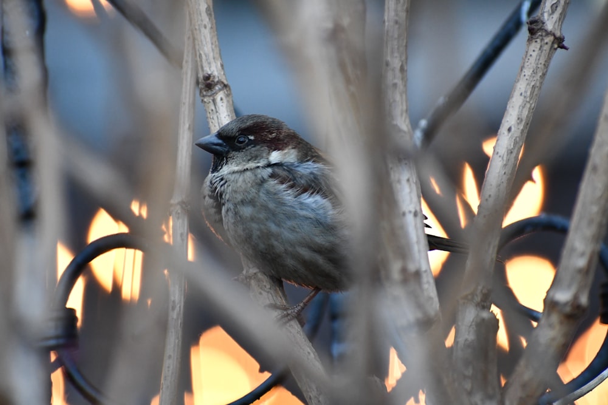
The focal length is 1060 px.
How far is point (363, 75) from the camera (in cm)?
26.3
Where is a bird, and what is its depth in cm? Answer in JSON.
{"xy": [279, 204], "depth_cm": 44.7}
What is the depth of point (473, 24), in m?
0.567
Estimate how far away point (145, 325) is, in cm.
32.5
